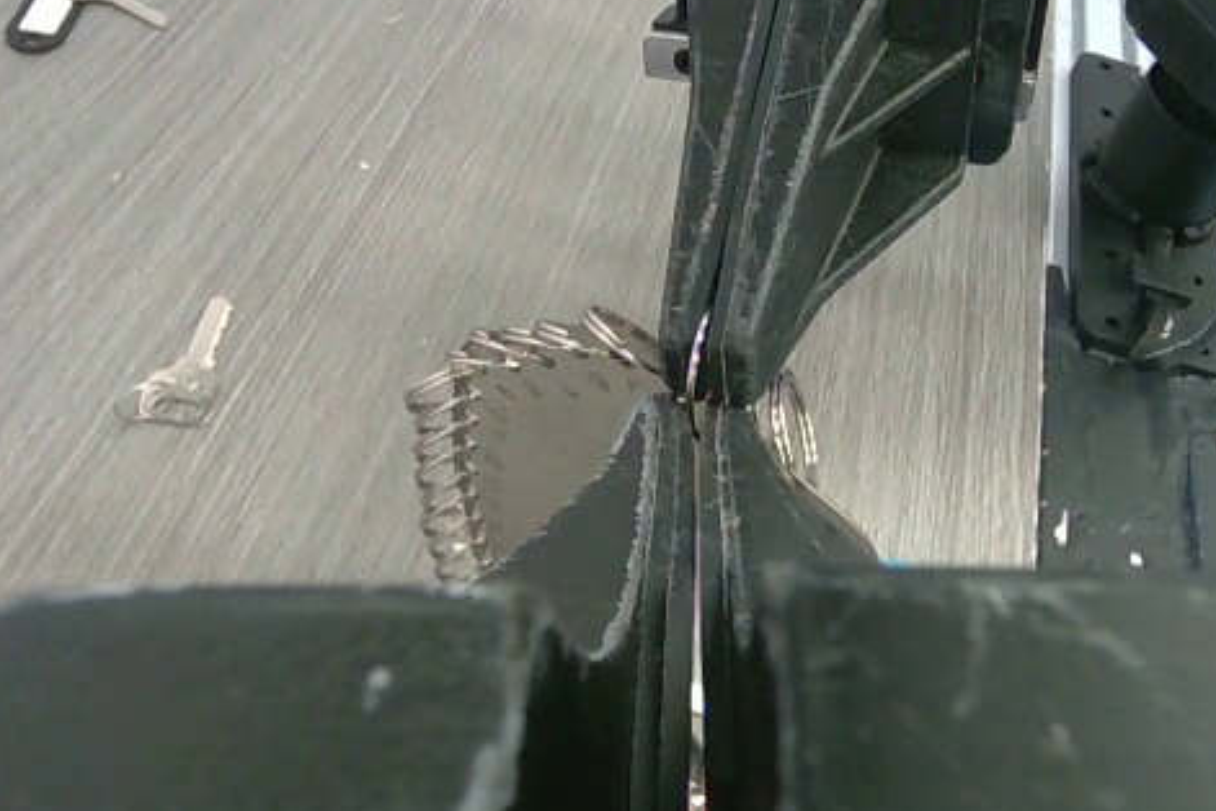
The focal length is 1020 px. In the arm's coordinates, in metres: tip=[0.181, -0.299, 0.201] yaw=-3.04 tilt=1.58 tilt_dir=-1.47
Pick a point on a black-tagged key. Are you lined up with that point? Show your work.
Black-tagged key: at (45, 19)
Going straight down, the gripper lands at: (692, 419)
Error right in the picture ≈ -0.257 m
Error up in the picture ≈ 0.283 m
Picture right, in the arm's axes = (cos(yaw), sin(yaw)) = (cos(-3.04), sin(-3.04)) = (-0.995, -0.101)
Picture up, in the arm's axes = (-sin(yaw), cos(yaw)) = (0.101, -0.995)
Move = error right · picture right + error up · picture up = -0.257 · (-0.995, -0.101) + 0.283 · (0.101, -0.995) = (0.284, -0.256) m
Target = tip + move = (0.181, -0.299) + (0.284, -0.256) = (0.465, -0.555) m
Length of the move = √(0.284² + (-0.256)²) = 0.382 m
Lined up (within 0.02 m)? 0.382 ≥ 0.02, so no
